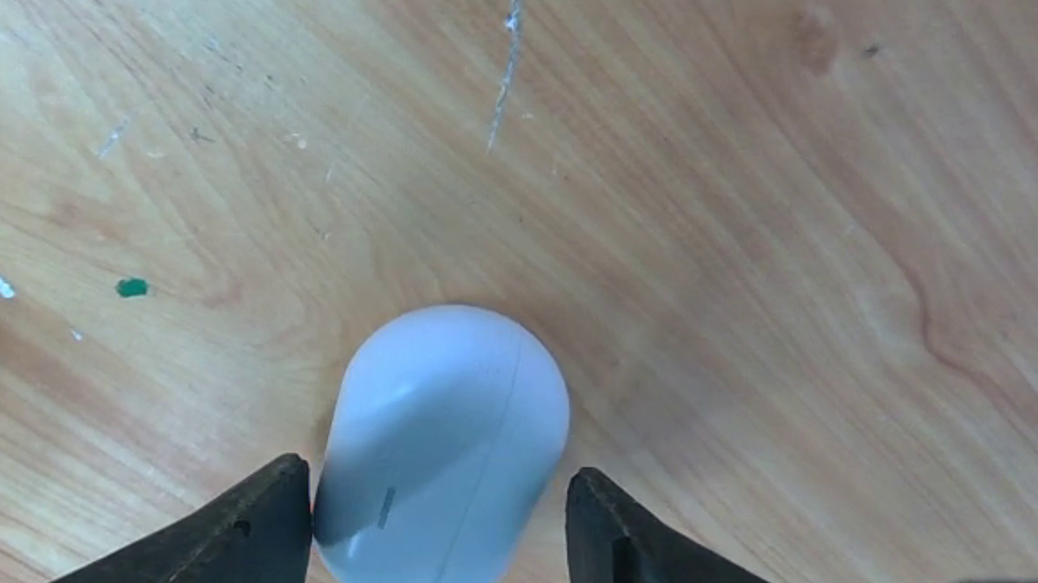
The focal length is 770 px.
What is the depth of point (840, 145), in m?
0.116
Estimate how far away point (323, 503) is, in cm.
13.4
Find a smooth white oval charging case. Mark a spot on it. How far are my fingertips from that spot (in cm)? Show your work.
Where the fingertips would meet: pixel (435, 475), depth ≈ 14.9 cm
Smooth white oval charging case: pixel (450, 414), depth ≈ 12.0 cm
Ahead = object depth − fingertip depth = 12.0 − 14.9 = -2.9 cm
Right of the fingertips ≈ 0.3 cm
Down from the fingertips ≈ -1.3 cm
Straight-line distance = √(ahead² + right² + down²) = √((-2.9)² + 0.3² + (-1.3)²) = 3.2 cm
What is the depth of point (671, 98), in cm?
11.3
